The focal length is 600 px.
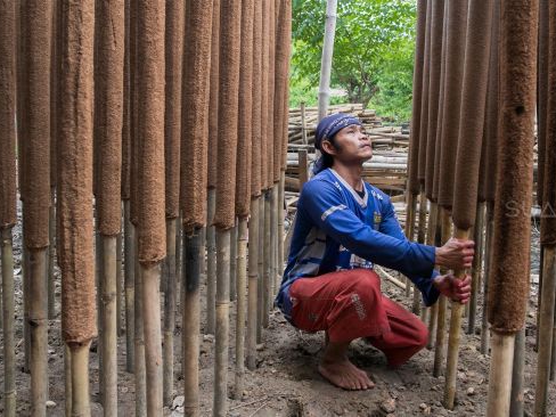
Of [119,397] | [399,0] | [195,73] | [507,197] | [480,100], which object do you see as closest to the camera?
[507,197]

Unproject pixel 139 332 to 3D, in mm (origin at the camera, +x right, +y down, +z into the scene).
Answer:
(-489, 437, 2124)

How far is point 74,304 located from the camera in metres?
1.34

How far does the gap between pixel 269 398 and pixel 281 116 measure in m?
1.64

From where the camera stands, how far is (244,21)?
2.23m

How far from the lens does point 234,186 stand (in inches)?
79.6

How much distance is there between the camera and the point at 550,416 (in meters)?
2.44

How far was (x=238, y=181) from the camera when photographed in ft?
7.50

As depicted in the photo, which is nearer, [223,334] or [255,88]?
[223,334]

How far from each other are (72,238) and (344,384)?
175 cm

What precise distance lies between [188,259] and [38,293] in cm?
44

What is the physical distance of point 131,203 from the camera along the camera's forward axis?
1873 millimetres

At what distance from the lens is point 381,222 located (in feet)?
9.95

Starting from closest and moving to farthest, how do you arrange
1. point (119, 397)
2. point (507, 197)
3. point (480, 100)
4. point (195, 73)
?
1. point (507, 197)
2. point (195, 73)
3. point (480, 100)
4. point (119, 397)

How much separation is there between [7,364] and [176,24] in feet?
4.49

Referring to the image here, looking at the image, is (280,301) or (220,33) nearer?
(220,33)

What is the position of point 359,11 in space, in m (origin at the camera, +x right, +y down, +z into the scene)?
(1.45, -3.51, 10.62)

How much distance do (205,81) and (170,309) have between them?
0.94 meters

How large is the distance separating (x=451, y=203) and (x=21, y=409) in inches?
76.9

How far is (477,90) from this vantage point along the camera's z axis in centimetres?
203

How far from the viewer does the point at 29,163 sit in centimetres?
169

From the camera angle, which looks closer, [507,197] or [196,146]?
[507,197]

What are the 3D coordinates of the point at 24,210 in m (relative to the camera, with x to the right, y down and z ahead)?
(-0.73, 0.00, 1.73)
